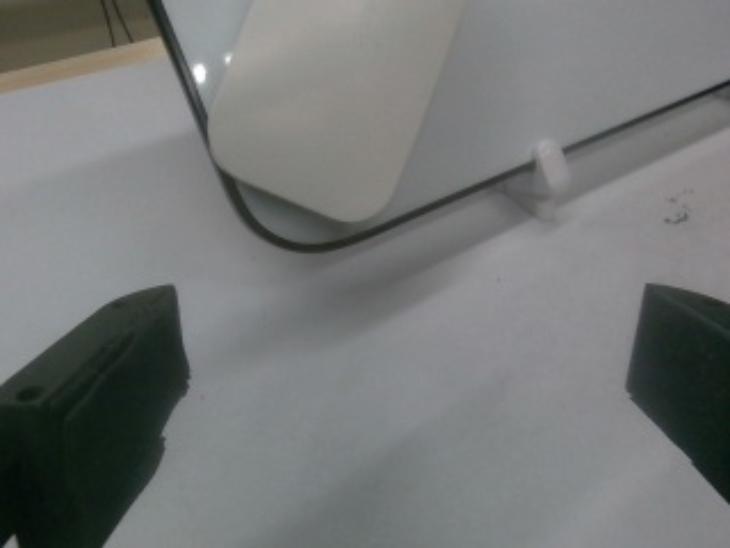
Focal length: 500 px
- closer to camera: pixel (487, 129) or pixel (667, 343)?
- Pixel (667, 343)
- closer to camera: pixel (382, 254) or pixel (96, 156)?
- Pixel (382, 254)
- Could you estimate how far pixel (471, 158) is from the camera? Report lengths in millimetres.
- 200 mm
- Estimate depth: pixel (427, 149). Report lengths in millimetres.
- 192 mm
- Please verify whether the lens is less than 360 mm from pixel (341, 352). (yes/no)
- Yes
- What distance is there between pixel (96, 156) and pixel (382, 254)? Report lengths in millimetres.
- 177 mm
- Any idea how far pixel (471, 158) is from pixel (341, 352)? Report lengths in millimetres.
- 93 mm
